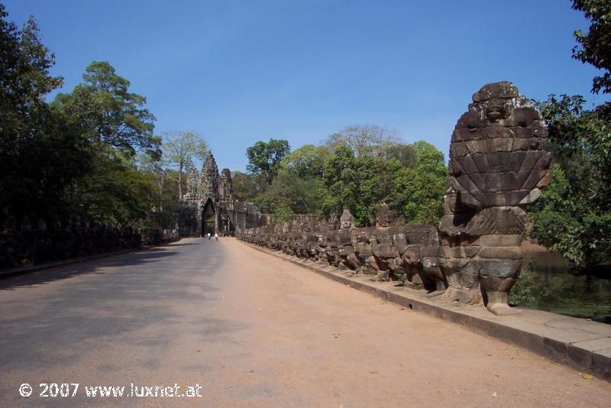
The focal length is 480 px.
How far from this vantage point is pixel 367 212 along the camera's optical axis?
1561 inches

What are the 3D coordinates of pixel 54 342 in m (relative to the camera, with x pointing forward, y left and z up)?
(5.20, 2.72, -1.50)

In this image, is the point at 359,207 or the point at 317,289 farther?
the point at 359,207

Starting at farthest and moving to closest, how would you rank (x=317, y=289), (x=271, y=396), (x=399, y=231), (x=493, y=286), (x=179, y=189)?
(x=179, y=189) → (x=399, y=231) → (x=317, y=289) → (x=493, y=286) → (x=271, y=396)

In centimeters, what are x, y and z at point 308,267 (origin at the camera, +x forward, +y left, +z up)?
(1581, -9, -208)

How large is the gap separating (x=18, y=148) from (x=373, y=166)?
91.6 feet

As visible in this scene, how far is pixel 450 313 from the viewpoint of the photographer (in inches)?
243

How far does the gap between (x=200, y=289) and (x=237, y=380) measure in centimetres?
657

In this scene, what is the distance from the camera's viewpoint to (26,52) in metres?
17.8

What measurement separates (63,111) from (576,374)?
26182 mm

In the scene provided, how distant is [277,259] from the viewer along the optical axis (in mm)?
21906

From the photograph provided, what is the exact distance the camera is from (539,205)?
825 inches

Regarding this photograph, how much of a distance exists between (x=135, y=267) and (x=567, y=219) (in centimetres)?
1556

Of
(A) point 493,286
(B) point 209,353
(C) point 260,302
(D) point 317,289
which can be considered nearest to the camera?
(B) point 209,353

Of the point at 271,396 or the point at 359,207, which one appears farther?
the point at 359,207

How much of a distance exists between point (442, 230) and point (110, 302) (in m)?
5.60

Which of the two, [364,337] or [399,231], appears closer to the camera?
[364,337]

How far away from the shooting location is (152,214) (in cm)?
4350

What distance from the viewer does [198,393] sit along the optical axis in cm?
365

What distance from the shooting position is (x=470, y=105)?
21.6ft

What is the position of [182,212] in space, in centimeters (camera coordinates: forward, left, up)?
(6625, 1693, -121)

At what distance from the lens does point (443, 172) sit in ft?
156

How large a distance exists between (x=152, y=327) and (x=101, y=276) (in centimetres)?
822
